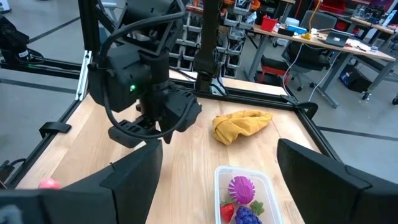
1. Which one is farther, camera-wise: the point at (372, 95) or the point at (362, 161)?
a) the point at (362, 161)
b) the point at (372, 95)
b) the point at (372, 95)
2. Checking: how far is the point at (290, 152) from my camera right now?
a) 12.9cm
b) 9.1cm
b) 9.1cm
3. Along the viewing direction, how far away is the point at (53, 134)?
a) 46.5cm
b) 100.5cm
c) 21.5cm
a) 46.5cm
4. Please compute the straight-line distance between the point at (372, 95) and the point at (362, 161).
a) 202.9cm
b) 115.9cm
c) 355.3cm
a) 202.9cm
5. Please report the distance between the lens and the point at (230, 128).
a) 27.2cm
b) 103.5cm
c) 53.0cm
c) 53.0cm
6. Find the difference in distance from the camera, the point at (174, 80) versus the point at (212, 204).
a) 13.1cm
b) 32.2cm
c) 20.5cm
d) 8.4cm
b) 32.2cm
7. If I drew a straight line from the point at (174, 80) to the point at (290, 152), how long would it be?
a) 66.7cm
b) 36.7cm
c) 121.0cm
d) 219.5cm
a) 66.7cm
